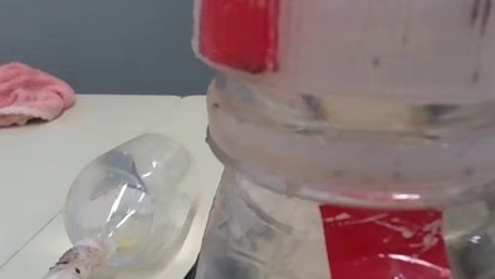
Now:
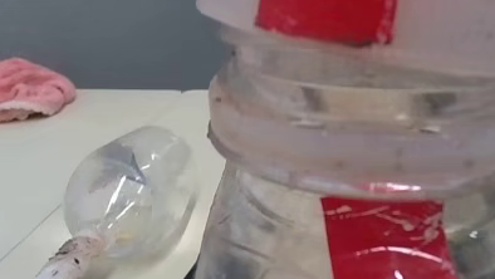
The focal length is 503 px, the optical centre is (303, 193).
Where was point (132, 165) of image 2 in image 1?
[133, 173]
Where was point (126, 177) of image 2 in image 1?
[127, 186]
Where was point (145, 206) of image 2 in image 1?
[146, 214]
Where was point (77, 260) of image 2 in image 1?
[78, 270]
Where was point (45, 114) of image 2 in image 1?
[45, 120]
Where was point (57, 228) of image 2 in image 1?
[57, 235]
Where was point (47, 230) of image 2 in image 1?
[47, 237]
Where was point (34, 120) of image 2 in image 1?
[33, 125]
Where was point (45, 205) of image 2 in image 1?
[45, 212]
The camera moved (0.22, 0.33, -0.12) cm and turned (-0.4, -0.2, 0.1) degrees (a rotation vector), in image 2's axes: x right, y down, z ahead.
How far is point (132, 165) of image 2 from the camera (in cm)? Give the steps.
In image 1: (133, 173)
Lens distortion: small
Without the rotation = (133, 173) rotated by (0.4, 0.2, -0.1) degrees = (135, 170)
Disparity in y = 170 - 165 = 5 px, too small to triangulate
Depth ~ 31.1 cm
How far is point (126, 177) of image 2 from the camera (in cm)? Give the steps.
In image 1: (127, 186)
Lens distortion: small
Without the rotation = (127, 186) rotated by (0.4, 0.2, -0.1) degrees = (129, 183)
Disparity in y = 183 - 177 = 6 px, too small to triangulate
Depth ~ 30.5 cm
